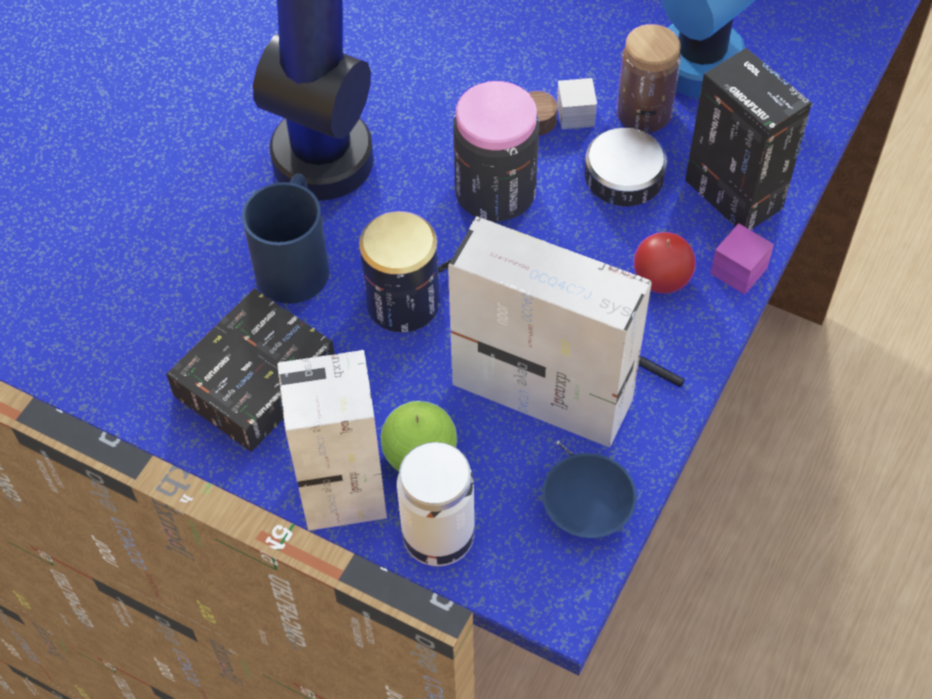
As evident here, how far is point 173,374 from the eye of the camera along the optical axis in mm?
1448

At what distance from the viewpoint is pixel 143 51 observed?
1729 mm

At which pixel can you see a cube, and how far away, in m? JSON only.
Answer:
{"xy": [577, 104], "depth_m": 1.632}

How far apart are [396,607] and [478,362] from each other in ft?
2.314

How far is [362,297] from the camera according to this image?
154.5 cm

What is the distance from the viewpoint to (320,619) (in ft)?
2.602

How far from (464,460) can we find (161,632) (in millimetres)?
388

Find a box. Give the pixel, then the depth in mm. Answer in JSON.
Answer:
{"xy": [333, 439], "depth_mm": 1271}

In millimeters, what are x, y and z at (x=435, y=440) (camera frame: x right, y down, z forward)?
(-28, 83, 1389)

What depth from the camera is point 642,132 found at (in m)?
1.612

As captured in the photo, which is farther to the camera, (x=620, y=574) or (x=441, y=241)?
(x=441, y=241)

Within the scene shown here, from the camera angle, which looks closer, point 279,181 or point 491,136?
point 491,136

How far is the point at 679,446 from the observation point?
1.450m

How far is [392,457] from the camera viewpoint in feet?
4.588

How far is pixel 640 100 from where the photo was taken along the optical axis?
160.8 cm

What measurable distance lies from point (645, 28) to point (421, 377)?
1.441 ft

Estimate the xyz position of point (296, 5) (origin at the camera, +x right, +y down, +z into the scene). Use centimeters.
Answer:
(-15.9, -32.2, 142.3)

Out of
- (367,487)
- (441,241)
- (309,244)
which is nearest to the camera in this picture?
(367,487)

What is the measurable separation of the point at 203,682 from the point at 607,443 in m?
0.536
